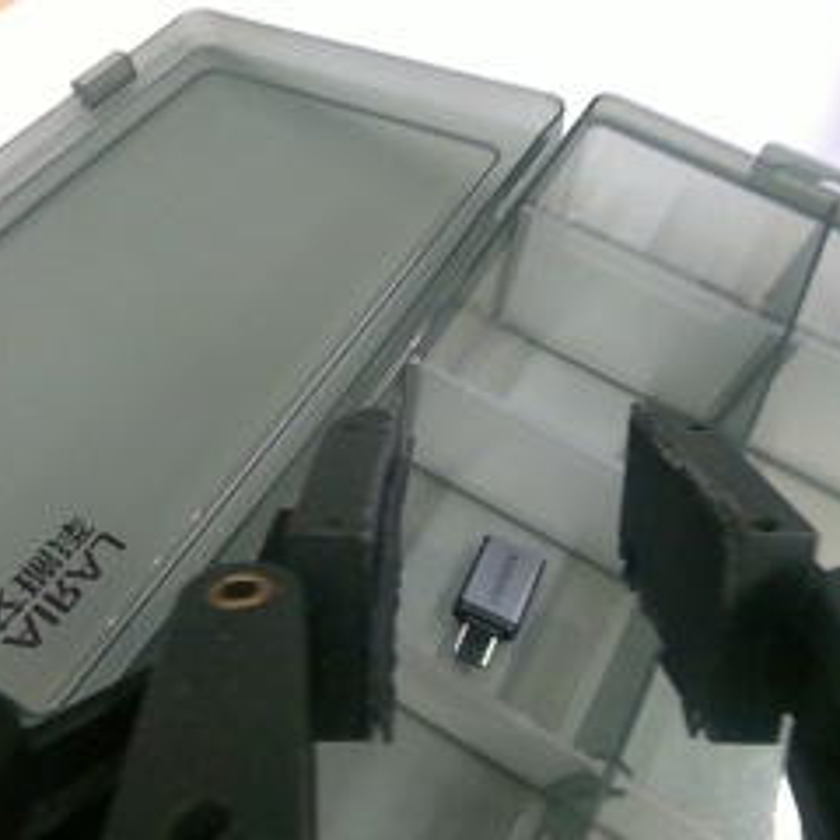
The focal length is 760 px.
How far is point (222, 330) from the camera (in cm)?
19.3
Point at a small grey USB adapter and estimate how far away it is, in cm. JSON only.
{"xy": [491, 603], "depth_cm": 15.9}
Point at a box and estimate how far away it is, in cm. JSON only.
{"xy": [295, 232], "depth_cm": 21.1}
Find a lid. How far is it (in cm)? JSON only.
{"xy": [12, 414], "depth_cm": 17.7}
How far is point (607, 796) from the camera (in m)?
0.11
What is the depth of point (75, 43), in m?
0.25
